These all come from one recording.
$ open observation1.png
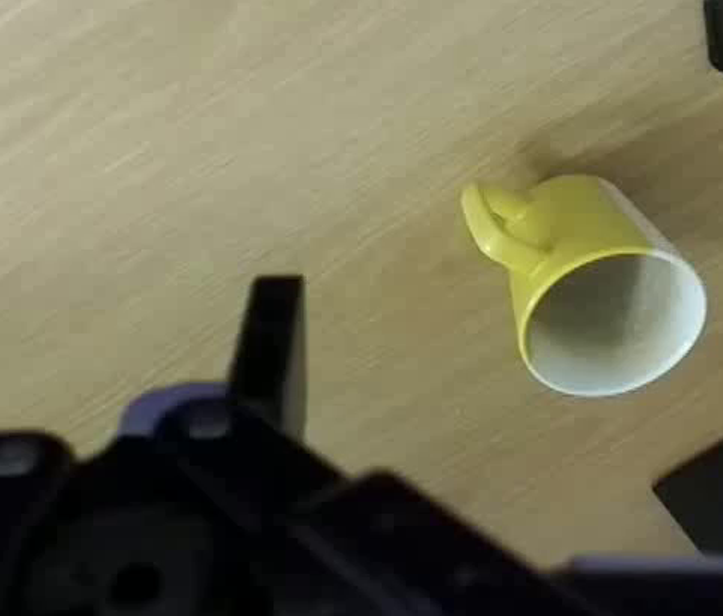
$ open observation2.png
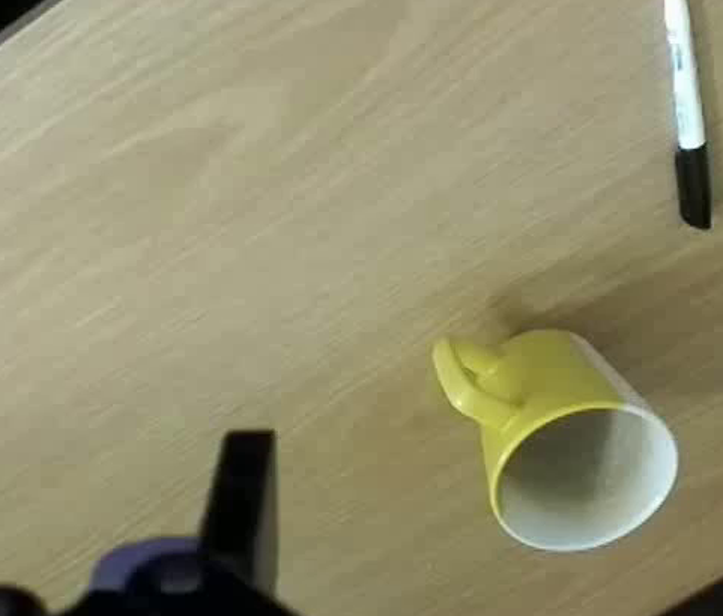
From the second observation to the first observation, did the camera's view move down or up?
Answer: down
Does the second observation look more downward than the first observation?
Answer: no
